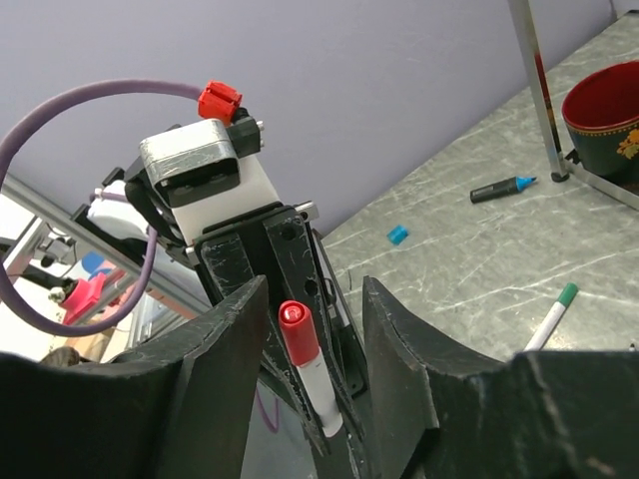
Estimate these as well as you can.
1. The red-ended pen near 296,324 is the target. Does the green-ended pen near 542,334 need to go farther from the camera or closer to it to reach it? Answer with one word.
closer
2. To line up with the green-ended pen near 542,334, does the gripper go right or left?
right
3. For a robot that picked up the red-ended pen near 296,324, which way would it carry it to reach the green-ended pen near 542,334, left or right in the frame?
right
